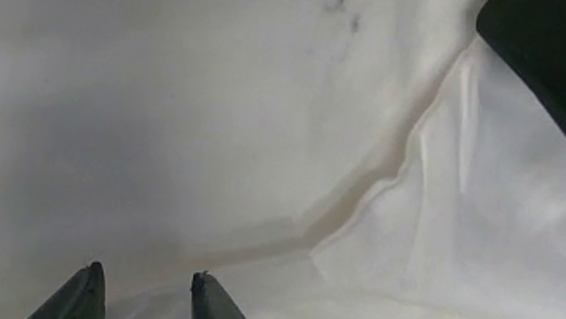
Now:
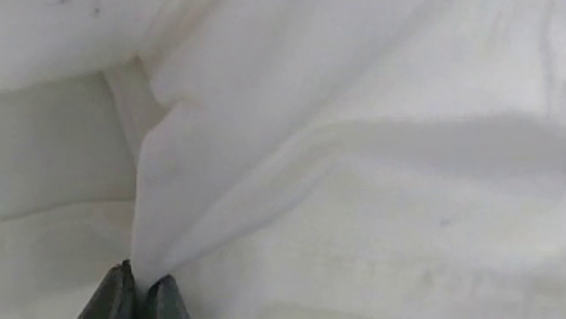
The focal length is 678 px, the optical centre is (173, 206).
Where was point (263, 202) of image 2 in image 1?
out of view
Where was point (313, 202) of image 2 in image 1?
out of view
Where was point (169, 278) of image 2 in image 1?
on the gripper
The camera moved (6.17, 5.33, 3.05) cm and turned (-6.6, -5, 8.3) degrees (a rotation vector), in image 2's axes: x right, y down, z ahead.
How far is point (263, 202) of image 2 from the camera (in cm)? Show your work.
In image 1: out of view, so can't triangulate
Depth ≈ 17.6 cm
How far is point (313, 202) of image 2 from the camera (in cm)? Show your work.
In image 1: out of view, so can't triangulate
Depth ≈ 18.7 cm
